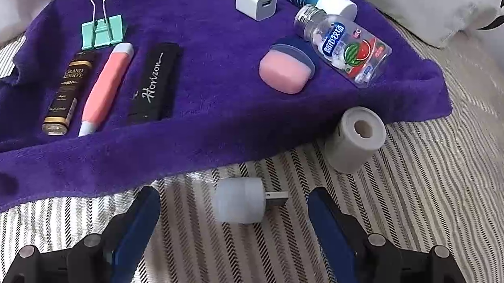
> Of the two ends of the x-interval covering the green binder clip and the white charger cube seen at (257,2), which, left or right, is set by the green binder clip?
[A] left
[B] right
A
> Which way should a wrist camera swing, right or left, to re-center its view from the green binder clip to the pink eraser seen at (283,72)?
[A] right
[B] left
A
